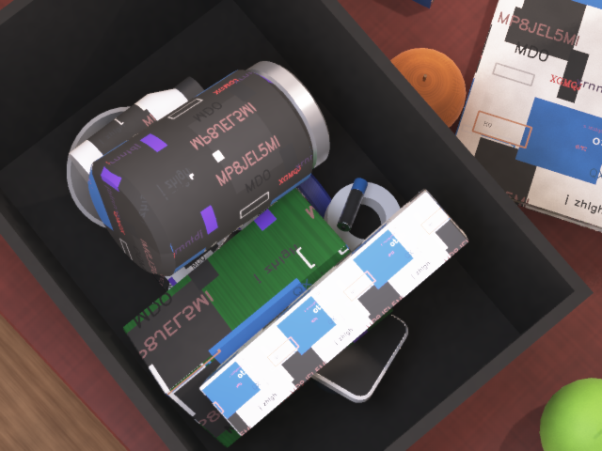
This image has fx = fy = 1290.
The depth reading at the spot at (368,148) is 1011 mm.
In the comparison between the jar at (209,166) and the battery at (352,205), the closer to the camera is the jar.
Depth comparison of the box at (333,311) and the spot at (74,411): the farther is the spot at (74,411).
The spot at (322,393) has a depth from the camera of 994 mm.
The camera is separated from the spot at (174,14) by 1016 mm.
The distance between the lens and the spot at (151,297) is 1011 mm.
